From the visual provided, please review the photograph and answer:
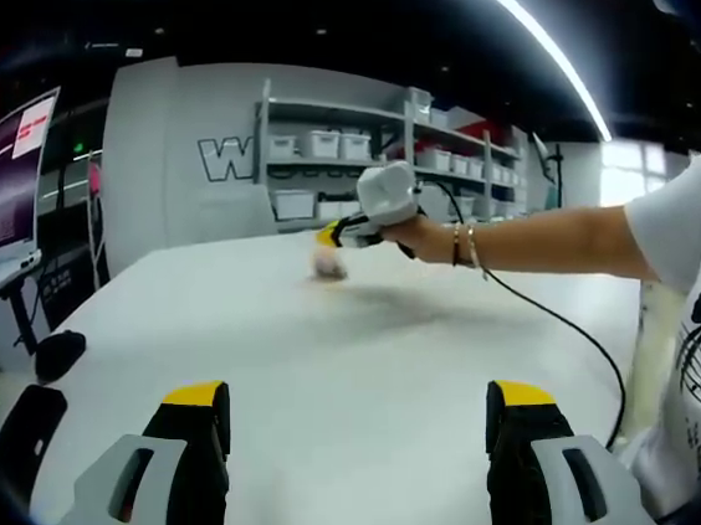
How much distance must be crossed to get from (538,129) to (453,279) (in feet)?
17.96

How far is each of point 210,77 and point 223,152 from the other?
0.95 meters

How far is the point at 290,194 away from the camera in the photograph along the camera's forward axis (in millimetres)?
2434

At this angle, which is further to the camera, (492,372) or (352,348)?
(352,348)

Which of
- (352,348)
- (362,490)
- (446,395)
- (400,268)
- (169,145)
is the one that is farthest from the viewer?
(169,145)

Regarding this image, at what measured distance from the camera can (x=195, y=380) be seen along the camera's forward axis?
0.645 feet

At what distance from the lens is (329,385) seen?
0.21 meters

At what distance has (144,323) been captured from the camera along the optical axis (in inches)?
11.54

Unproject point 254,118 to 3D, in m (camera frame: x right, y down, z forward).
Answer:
(-1.055, -1.576, 2.435)

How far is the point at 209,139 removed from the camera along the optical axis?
2245mm

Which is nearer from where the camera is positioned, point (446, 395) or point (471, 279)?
point (446, 395)

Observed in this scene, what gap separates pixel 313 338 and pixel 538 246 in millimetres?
281

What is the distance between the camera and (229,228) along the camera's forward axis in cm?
129.6

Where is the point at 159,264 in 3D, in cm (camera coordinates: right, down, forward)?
(-58.3, 0.3, 65.2)

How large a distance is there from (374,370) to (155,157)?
2.72 meters

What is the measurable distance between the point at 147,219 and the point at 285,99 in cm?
167.6

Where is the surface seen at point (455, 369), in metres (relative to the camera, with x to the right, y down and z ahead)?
(0.098, 0.100, 0.218)

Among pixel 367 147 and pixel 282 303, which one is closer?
pixel 282 303

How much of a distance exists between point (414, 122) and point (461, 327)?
112.08 inches

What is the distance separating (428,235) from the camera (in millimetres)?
331

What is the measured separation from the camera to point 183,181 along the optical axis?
2194 mm

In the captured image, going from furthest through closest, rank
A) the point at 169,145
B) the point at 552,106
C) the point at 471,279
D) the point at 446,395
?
the point at 552,106 → the point at 169,145 → the point at 471,279 → the point at 446,395

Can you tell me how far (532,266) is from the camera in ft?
0.86
